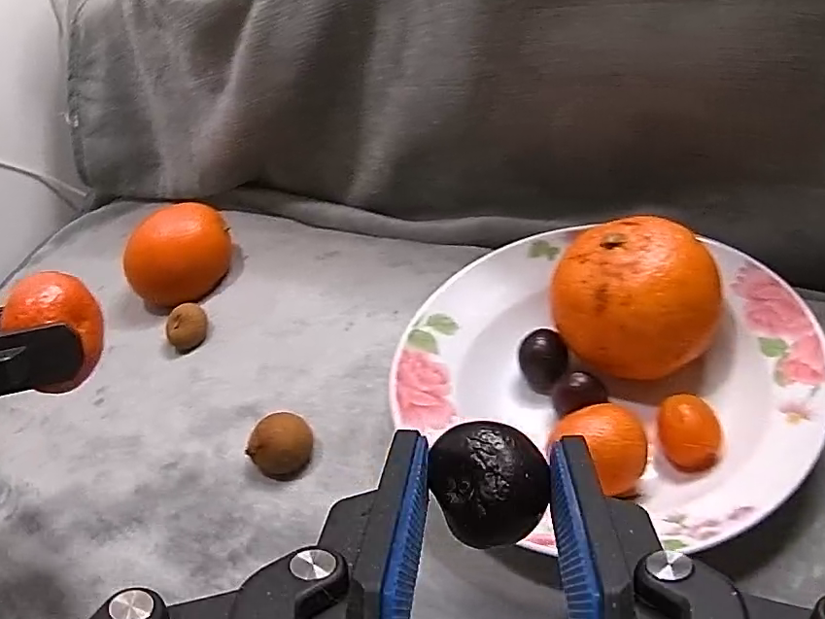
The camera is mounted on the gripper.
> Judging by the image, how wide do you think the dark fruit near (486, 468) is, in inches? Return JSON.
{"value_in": 0.9}
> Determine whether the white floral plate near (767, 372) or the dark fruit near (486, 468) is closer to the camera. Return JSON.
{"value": "dark fruit"}
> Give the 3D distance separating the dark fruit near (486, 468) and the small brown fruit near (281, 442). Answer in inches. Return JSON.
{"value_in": 5.9}
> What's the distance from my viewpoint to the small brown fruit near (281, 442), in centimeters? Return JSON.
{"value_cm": 23.5}
